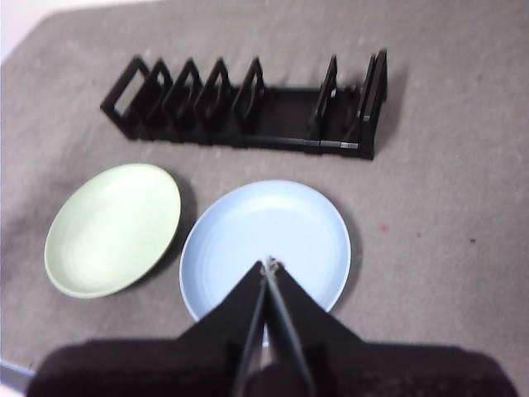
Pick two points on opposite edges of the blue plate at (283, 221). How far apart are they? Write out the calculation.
True size ≈ 20.0 cm
Edge pixels: (182, 253), (349, 242)
Apparent size = √((349 - 182)² + (253 - 242)²) = 167 px
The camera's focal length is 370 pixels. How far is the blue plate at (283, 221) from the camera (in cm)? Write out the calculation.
Distance = focal length · true size / apparent size = 370 · 20.0 / 167 = 44.3 cm
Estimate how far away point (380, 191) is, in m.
0.453
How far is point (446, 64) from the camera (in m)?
0.527
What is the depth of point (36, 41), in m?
0.912
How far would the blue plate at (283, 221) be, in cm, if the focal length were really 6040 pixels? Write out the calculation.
Distance = focal length · true size / apparent size = 6040 · 20.0 / 167 = 723.4 cm
